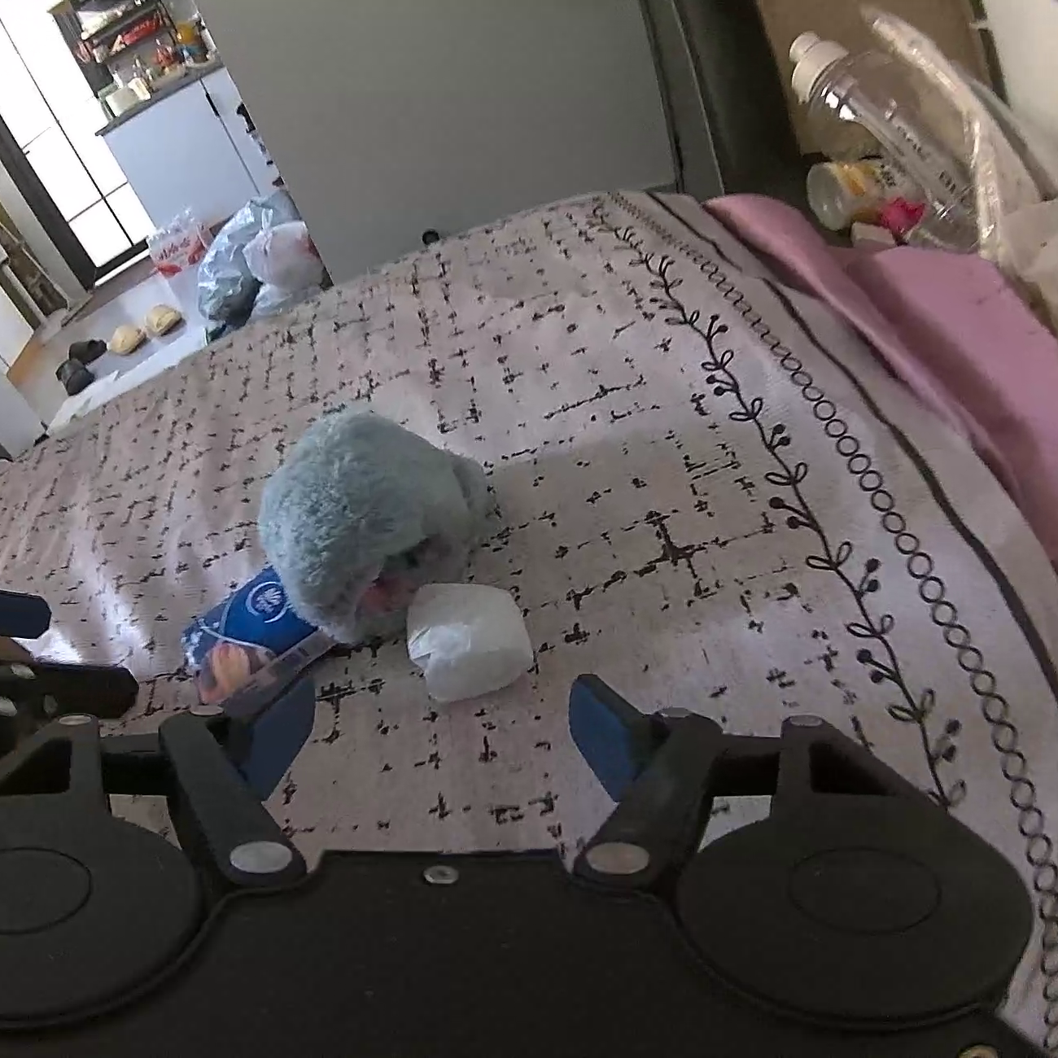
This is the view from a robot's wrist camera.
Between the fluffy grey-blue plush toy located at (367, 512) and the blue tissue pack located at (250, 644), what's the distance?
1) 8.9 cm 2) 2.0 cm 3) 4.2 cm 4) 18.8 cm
1)

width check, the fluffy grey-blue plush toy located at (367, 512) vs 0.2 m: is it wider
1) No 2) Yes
1)

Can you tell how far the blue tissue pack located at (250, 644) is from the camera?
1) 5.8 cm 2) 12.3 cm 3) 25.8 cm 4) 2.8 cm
3)

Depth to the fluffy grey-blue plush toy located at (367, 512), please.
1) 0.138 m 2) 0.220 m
2)

